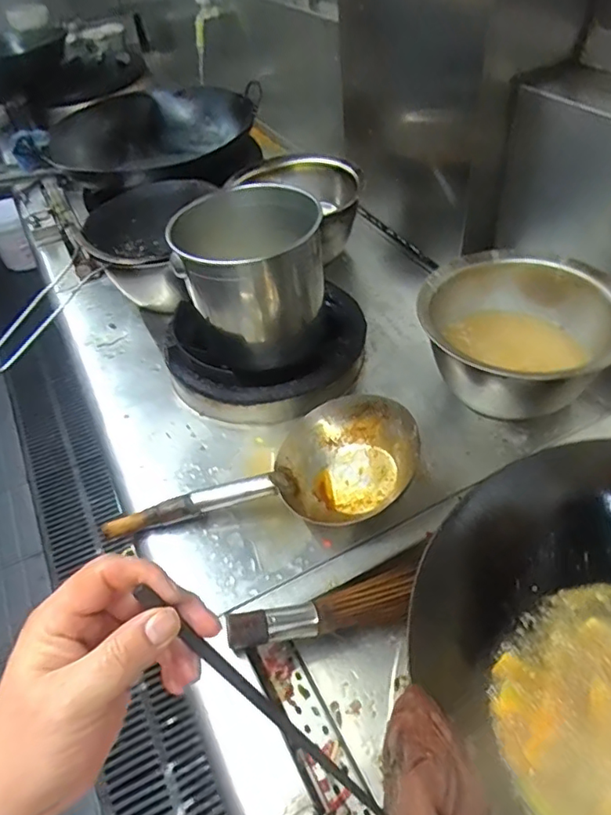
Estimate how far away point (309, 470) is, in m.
0.73
